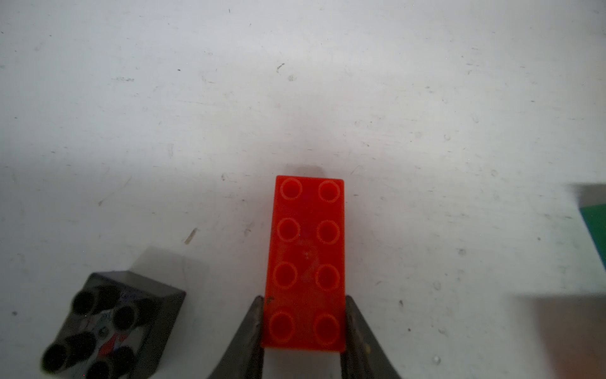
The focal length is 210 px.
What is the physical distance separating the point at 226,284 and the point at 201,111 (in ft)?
0.304

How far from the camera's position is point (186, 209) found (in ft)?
0.364

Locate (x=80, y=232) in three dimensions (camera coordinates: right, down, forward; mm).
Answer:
(-110, 22, 105)

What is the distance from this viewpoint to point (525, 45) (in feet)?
0.506

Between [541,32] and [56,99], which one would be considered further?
[541,32]

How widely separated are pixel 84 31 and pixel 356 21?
0.616 feet

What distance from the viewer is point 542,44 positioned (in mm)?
155

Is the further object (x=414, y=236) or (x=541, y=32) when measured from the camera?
(x=541, y=32)

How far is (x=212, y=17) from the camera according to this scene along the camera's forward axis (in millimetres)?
151

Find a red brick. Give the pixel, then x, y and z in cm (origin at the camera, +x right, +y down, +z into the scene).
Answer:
(308, 242), at (0.3, 2.2, 8.7)

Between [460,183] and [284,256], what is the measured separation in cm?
10.6

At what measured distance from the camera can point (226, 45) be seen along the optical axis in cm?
14.4

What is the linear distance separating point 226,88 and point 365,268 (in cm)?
12.7

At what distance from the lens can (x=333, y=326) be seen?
0.258ft

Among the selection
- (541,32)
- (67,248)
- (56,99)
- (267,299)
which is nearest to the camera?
(267,299)

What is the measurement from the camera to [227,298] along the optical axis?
0.100 m

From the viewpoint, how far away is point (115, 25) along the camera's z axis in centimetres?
14.6

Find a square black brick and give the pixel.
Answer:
[108, 325]

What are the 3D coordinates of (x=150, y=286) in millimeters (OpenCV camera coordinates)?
(-64, 40, 90)
